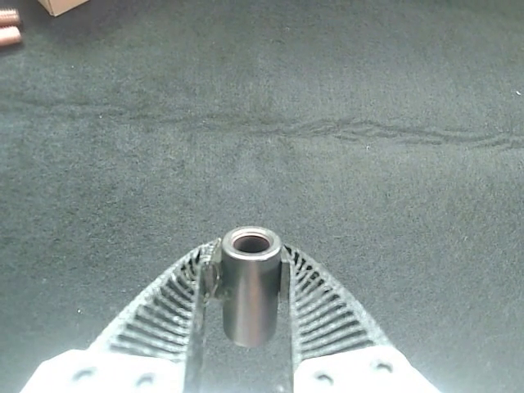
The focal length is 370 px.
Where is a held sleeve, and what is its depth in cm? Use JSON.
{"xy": [250, 303], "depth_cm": 12.3}
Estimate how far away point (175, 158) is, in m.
0.233
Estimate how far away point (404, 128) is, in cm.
29.5
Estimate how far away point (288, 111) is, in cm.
26.9
